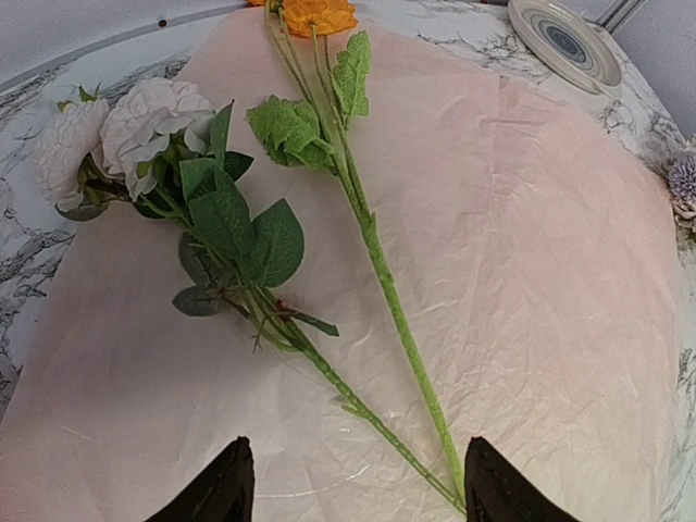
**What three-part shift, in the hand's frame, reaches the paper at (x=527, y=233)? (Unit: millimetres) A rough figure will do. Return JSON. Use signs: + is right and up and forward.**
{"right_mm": 132, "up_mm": 2, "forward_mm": 188}

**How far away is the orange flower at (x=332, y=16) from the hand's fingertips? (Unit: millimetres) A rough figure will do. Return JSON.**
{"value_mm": 319}

